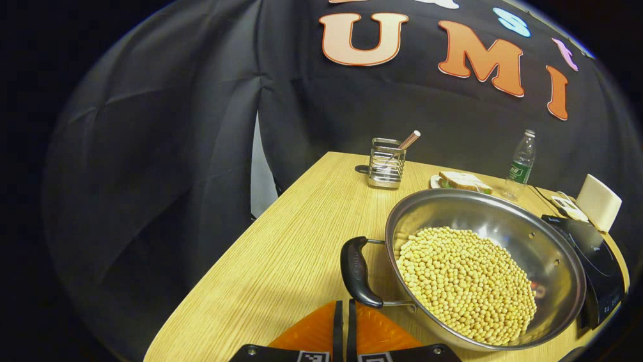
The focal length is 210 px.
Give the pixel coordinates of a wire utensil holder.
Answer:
[387, 162]

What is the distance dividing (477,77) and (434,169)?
0.428 metres

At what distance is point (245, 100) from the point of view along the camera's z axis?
674 mm

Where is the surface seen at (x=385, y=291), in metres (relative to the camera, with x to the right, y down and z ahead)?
(0.064, 0.129, 0.174)

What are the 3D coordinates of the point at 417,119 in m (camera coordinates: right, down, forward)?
(0.322, -0.250, 0.623)

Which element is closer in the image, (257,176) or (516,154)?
(516,154)

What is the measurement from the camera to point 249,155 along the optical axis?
29.30 inches

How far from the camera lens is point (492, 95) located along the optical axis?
18.17 inches

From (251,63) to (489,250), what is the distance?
93.9 centimetres

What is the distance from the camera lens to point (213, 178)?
0.621 m

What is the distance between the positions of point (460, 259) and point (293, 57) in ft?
2.915

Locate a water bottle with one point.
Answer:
(521, 164)

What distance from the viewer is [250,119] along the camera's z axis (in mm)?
713

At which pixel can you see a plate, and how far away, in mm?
(436, 182), 443 mm

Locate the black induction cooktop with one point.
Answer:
[597, 269]

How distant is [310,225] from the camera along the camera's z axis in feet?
0.928

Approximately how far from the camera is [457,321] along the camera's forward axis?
0.398 feet

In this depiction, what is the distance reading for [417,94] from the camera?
22.91 inches

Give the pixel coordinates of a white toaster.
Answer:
(598, 202)

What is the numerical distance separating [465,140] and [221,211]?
2.993 feet

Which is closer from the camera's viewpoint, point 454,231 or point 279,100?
point 454,231

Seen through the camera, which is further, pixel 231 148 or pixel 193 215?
pixel 231 148

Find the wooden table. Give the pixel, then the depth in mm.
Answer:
(280,263), 209 mm
